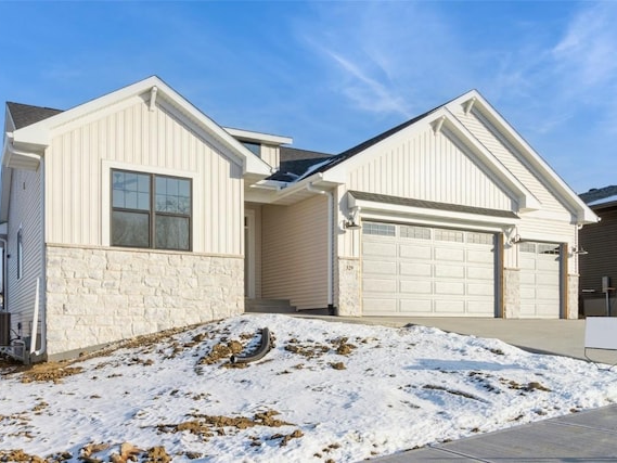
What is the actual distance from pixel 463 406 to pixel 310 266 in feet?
29.5

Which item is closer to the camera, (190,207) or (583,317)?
(190,207)

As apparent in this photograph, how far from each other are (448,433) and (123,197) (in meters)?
8.73

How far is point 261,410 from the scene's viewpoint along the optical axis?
669cm

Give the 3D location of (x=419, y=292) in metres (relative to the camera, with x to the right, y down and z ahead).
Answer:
(2.80, 1.54, 16.06)

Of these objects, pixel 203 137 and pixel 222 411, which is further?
pixel 203 137

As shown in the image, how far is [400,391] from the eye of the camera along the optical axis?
7335 millimetres

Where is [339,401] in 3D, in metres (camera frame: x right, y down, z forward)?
(0.35, 1.87, 6.96)

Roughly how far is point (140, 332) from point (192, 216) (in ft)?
8.74

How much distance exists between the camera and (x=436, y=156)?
16805 mm

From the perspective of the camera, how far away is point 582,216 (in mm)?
19939

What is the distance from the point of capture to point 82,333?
11.9 meters

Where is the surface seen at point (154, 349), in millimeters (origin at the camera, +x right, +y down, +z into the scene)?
(-2626, 2015, 10731)

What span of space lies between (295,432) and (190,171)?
8661 millimetres

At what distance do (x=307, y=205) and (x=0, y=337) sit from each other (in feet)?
25.8

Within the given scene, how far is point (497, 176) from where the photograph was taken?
17795 mm

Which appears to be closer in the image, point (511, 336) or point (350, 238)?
point (511, 336)

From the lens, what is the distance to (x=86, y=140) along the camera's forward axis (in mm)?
12299

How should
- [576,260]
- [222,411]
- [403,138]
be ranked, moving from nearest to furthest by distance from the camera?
[222,411], [403,138], [576,260]

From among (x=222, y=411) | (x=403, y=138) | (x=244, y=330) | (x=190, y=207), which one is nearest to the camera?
(x=222, y=411)

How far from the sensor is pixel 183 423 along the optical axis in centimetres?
618

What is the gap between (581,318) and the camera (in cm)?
2109

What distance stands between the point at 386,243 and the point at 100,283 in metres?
7.02
